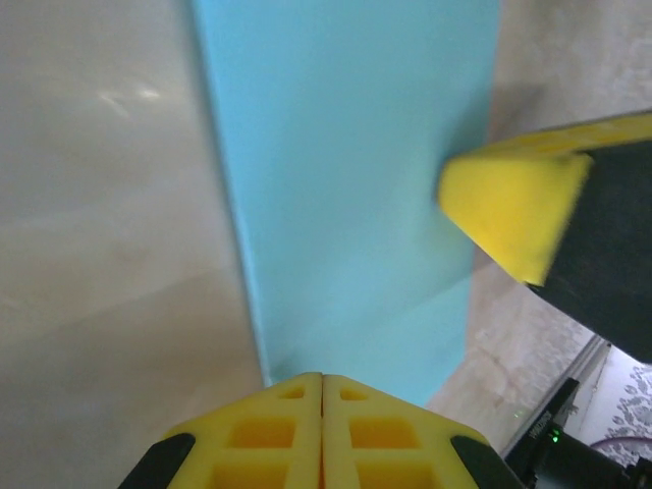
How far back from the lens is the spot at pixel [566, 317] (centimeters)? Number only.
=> 31.7
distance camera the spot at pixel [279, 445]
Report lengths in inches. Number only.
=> 2.9
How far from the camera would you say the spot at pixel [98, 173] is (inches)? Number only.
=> 2.3
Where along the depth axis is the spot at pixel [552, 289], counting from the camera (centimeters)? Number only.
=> 9.9
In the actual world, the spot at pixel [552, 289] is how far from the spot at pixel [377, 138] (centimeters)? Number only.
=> 5.7
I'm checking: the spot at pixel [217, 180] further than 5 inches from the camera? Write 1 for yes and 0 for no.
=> 0
